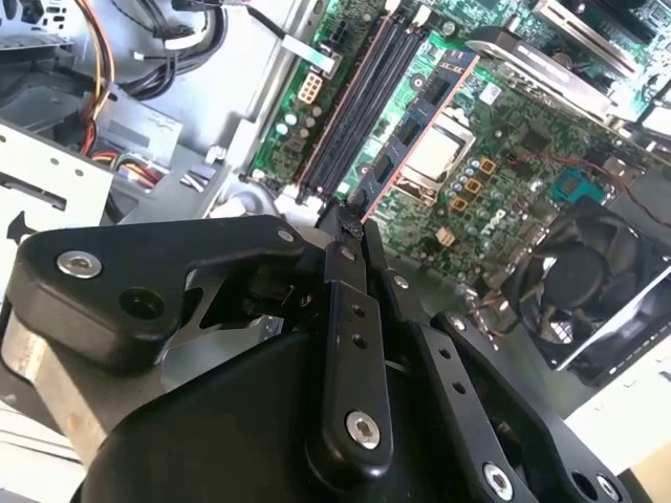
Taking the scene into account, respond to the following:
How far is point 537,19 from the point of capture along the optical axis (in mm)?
281

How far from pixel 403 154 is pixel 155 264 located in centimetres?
10.8

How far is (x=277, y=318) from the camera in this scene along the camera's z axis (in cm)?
11.9

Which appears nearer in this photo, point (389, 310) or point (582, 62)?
point (389, 310)

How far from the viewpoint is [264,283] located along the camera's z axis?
107 millimetres

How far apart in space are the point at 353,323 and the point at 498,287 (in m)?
0.300

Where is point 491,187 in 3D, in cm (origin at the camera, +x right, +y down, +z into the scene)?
(12.9, -5.3, 34.1)

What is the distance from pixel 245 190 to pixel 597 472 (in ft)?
1.023

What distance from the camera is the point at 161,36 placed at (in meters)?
0.291

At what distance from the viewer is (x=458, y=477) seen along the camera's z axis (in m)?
0.064

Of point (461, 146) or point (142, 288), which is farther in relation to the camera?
point (461, 146)

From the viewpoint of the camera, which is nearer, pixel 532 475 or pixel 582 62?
pixel 532 475

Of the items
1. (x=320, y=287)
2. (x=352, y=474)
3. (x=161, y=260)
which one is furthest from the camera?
(x=320, y=287)

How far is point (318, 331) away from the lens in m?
0.089

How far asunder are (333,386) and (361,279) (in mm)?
49

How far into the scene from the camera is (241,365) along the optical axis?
73mm

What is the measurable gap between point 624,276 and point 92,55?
0.377 m

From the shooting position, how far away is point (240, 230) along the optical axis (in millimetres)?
103

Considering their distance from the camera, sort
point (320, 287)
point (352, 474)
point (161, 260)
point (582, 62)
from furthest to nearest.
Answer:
1. point (582, 62)
2. point (320, 287)
3. point (161, 260)
4. point (352, 474)

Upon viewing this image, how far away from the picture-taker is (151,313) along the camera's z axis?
7.0 centimetres

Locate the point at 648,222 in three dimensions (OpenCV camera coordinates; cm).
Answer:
(20.1, -1.8, 26.3)

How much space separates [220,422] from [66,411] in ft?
0.082

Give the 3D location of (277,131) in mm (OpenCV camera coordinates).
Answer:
(-42, -89, 308)
